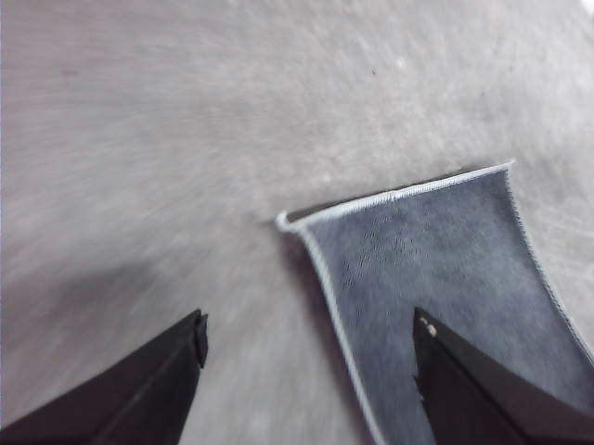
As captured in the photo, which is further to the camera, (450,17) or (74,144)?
(450,17)

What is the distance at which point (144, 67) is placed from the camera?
0.804 feet

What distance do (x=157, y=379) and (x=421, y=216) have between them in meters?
0.260

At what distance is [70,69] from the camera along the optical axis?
0.728ft

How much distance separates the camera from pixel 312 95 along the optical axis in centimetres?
30.7

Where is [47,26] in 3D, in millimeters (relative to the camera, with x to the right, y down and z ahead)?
(-139, -104, 225)

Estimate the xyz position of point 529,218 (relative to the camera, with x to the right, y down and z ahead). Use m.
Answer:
(0.205, -0.003, 0.395)

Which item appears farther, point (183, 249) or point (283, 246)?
point (283, 246)

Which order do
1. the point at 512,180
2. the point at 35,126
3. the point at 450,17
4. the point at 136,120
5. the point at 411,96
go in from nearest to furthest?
the point at 35,126, the point at 136,120, the point at 411,96, the point at 512,180, the point at 450,17

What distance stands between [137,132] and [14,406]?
5.46 inches

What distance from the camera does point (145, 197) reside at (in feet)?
0.713

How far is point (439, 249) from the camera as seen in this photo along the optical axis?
315 mm

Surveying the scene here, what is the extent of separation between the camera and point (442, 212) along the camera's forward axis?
0.333 meters

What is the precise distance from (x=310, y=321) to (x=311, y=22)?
0.779 ft

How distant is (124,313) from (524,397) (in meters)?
0.168

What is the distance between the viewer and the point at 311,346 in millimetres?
234

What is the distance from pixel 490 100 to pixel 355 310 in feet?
0.989

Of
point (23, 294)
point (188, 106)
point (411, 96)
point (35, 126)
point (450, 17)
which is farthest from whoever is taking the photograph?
point (450, 17)

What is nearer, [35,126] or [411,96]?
[35,126]

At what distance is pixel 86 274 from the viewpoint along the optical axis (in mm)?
191

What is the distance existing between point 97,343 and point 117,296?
22 mm

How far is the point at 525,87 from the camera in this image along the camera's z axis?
49.3 cm

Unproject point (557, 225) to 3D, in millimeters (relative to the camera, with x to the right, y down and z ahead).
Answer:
(243, 4, 415)
